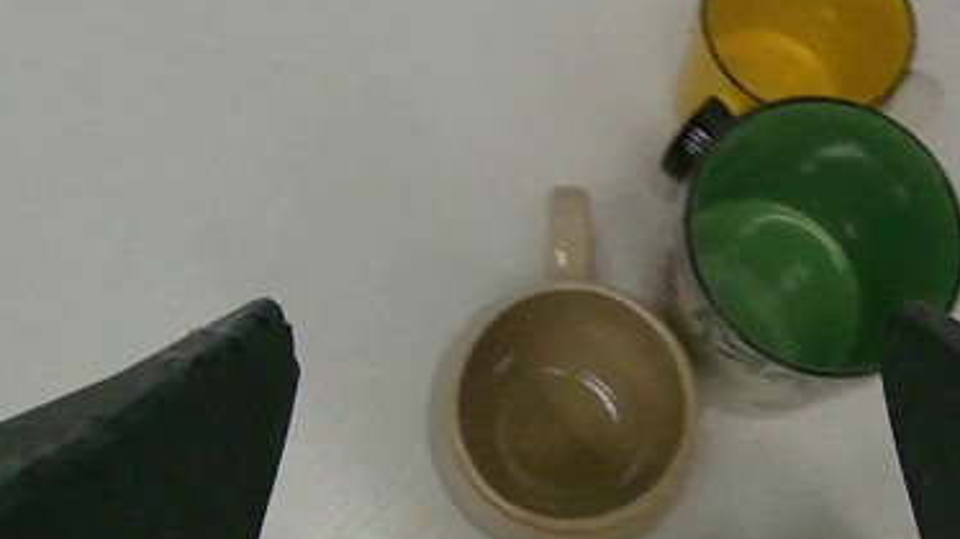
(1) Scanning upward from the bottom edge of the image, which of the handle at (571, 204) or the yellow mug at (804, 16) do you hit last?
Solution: The yellow mug.
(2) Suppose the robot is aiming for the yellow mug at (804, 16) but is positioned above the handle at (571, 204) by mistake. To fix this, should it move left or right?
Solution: Right.
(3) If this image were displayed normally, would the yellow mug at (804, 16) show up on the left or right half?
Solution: Right.
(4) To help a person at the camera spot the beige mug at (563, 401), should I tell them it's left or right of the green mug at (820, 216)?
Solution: Left.
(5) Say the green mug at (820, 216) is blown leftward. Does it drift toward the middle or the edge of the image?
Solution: The middle.
